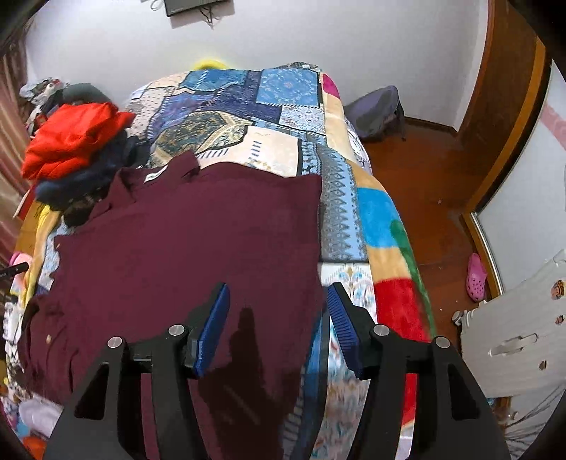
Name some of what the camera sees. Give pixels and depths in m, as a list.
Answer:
- patchwork bedspread (248, 117): 0.464 m

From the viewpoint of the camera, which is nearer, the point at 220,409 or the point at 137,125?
the point at 220,409

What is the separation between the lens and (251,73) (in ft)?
1.934

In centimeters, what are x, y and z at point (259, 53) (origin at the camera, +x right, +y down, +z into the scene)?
(-10.7, -115.6, 104.2)

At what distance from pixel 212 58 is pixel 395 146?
4.473 feet

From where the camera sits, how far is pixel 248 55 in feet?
3.423

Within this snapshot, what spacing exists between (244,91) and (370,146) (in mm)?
982

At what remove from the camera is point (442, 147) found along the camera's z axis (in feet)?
4.153

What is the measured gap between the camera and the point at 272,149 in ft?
1.006

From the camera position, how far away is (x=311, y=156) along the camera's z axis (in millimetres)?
311

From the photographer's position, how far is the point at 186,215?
0.228m

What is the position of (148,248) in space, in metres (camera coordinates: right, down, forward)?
(-0.137, 0.014, 0.205)

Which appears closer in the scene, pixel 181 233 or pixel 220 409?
pixel 220 409

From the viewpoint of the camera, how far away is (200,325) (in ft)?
0.253

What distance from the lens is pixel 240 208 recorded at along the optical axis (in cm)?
23.3

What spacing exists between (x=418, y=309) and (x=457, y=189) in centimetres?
136.6

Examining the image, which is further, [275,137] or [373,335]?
[275,137]

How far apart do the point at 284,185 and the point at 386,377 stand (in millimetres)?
235
